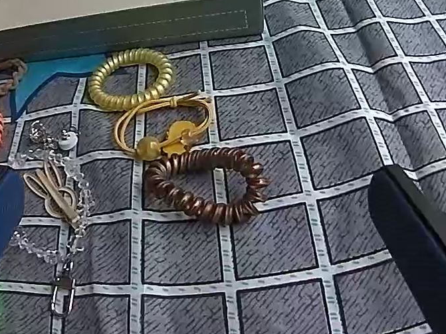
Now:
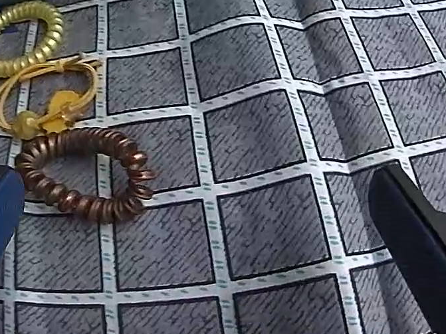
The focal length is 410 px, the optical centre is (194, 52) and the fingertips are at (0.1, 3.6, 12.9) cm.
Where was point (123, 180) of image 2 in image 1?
[240, 189]
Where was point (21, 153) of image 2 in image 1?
[147, 171]
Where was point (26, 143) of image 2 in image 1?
[149, 163]
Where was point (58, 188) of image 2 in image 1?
[187, 196]
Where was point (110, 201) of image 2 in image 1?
[230, 206]
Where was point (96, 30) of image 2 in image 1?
[201, 74]
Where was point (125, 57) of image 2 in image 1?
[230, 95]
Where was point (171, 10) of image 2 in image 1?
[265, 59]
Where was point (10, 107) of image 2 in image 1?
[129, 135]
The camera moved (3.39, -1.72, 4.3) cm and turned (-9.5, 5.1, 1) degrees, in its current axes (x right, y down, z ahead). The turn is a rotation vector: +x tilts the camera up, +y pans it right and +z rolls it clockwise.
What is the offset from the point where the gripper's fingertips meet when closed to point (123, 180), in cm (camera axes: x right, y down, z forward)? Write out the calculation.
Same point in image 1: (240, 189)
Lens distortion: small
With the camera's turn undone = (240, 189) rotated by (9.5, -5.1, -1) degrees = (204, 116)
Parallax in x = 204 - 123 = 81 px
Pixels from centre = 204 - 194 = 10 px
Depth = (focal length * move right - pixels from centre * move ahead) / parallax = (410 * 3.39 - 10 * 4.3) / 81 = (1389.9 - 43) / 81 = 1346.9 / 81 = 16.6 cm
Right of the camera ≈ -3.0 cm
Down from the camera ≈ 5.4 cm
From the fingertips = (right, down, depth) - fingertips = (-3.0, 5.4, 16.6) - (0.1, 3.6, 12.9) = (-3.1, 1.8, 3.7) cm
Between the fingers? no
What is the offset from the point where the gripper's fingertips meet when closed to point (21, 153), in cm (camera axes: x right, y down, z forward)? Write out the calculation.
Same point in image 1: (147, 171)
Lens distortion: too large to triangulate
Depth ≈ 15.9 cm
Right of the camera ≈ -7.3 cm
Down from the camera ≈ 4.3 cm
From the fingertips = (right, down, depth) - fingertips = (-7.3, 4.3, 15.9) - (0.1, 3.6, 12.9) = (-7.4, 0.7, 3.0) cm
Between the fingers? no
